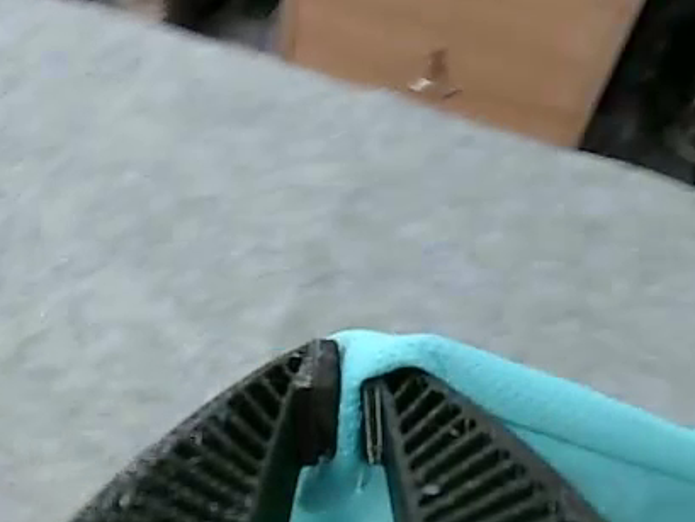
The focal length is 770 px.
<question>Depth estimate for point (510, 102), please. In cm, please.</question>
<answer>131.4 cm</answer>
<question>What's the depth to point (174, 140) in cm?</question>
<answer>53.0 cm</answer>
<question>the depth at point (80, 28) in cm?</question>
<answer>61.6 cm</answer>
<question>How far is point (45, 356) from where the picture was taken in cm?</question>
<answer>41.3 cm</answer>
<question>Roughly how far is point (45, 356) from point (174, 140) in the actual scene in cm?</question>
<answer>18.1 cm</answer>
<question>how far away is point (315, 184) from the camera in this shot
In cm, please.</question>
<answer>50.6 cm</answer>
